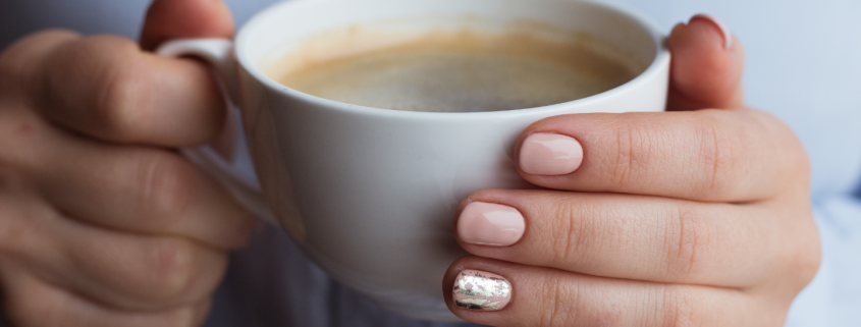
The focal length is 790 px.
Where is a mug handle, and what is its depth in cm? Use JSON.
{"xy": [207, 153], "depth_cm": 17.8}
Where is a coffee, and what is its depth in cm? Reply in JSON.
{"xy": [461, 73], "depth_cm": 19.3}
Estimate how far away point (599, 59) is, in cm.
18.0
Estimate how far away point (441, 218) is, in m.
0.127
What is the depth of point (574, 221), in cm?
13.1
